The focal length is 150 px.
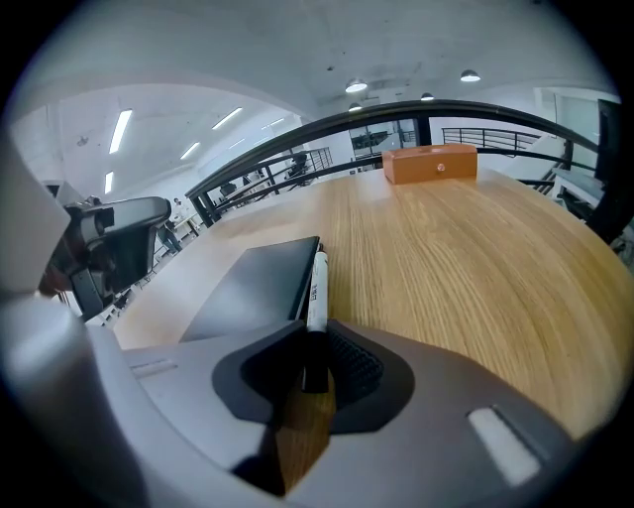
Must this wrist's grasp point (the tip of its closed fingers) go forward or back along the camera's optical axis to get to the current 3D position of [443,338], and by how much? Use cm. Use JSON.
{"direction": "back", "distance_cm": 2.6}

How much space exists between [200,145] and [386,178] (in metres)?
6.781

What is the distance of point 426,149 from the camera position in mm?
357

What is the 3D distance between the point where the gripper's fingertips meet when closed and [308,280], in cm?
5.2

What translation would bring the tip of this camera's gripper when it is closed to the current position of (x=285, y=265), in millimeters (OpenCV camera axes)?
(-32, -31, 76)

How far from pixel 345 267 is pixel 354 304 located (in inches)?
2.03

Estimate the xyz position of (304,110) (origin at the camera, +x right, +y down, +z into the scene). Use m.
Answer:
(-0.381, -4.121, 3.559)

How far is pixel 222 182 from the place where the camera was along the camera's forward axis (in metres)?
0.863

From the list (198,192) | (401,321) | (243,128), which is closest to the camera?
(401,321)

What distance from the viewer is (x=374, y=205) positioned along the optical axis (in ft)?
0.930

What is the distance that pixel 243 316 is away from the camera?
0.444ft

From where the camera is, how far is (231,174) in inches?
31.22

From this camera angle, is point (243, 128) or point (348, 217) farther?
point (243, 128)

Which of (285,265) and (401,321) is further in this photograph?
(285,265)

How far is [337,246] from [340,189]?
0.305m

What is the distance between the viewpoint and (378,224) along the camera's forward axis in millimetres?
225

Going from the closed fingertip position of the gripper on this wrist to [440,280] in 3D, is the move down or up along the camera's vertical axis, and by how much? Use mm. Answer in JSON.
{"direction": "up", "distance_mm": 22}

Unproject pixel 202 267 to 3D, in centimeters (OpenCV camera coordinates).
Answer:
(-27.5, 4.7, 30.5)

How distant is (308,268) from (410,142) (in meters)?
8.370

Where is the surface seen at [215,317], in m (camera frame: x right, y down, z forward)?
(-0.117, 0.079, 0.143)

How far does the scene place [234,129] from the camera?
3.922m

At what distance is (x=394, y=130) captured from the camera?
5.267 m

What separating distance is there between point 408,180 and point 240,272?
42.1 centimetres

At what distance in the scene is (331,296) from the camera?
0.486ft

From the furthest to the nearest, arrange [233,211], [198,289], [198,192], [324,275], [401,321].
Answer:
1. [198,192]
2. [233,211]
3. [198,289]
4. [324,275]
5. [401,321]

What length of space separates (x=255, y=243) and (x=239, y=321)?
8.21 inches

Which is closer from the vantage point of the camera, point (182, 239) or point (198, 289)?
point (198, 289)
